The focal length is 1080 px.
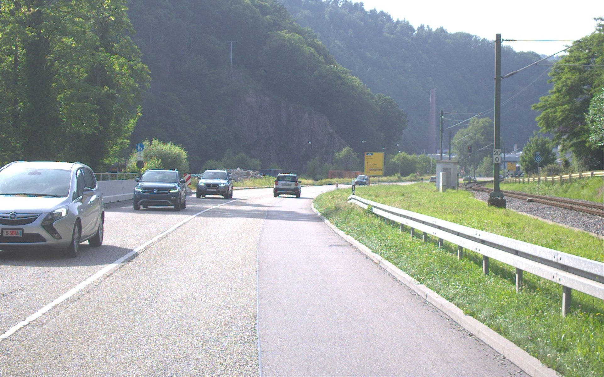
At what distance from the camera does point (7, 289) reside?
1373 cm

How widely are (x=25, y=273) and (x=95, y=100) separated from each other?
2139 inches

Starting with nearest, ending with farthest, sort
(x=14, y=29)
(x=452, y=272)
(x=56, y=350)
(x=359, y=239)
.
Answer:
(x=56, y=350) → (x=452, y=272) → (x=359, y=239) → (x=14, y=29)

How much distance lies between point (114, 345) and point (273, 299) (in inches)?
144

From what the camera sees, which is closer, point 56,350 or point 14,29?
point 56,350

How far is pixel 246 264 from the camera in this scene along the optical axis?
17.8 m

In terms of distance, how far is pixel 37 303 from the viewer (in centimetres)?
1242

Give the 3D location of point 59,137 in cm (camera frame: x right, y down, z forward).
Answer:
(-1309, -256, 5874)

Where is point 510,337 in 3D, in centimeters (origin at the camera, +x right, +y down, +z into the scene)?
(187, 135, 958)

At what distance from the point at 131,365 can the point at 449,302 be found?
463 cm

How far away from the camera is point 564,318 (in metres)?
9.97

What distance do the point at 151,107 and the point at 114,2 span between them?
1451 cm

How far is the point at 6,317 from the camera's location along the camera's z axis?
11233mm

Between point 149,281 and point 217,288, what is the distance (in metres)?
1.29

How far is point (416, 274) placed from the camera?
50.4ft

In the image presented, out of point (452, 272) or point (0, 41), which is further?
point (0, 41)

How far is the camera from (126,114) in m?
68.8

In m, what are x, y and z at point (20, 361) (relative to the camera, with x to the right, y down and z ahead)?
(-2.26, 1.42, 8.71)

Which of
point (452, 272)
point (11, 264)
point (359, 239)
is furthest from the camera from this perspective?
point (359, 239)

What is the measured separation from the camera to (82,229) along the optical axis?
18817 millimetres

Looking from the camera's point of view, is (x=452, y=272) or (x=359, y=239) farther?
(x=359, y=239)

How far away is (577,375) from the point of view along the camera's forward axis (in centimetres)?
749

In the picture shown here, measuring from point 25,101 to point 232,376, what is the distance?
61.0 m
